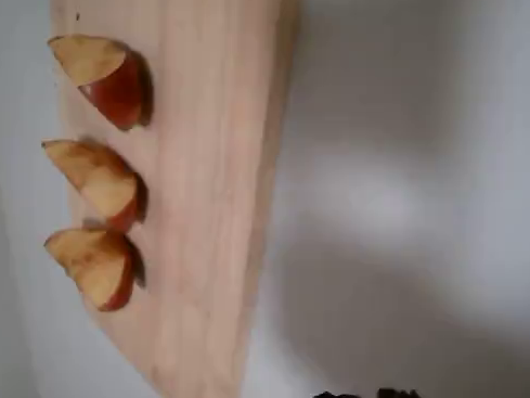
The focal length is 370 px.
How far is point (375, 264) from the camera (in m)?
0.096
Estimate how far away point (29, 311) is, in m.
0.334
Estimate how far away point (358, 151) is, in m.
0.090
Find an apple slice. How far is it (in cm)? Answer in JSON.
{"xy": [95, 257], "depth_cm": 14.4}
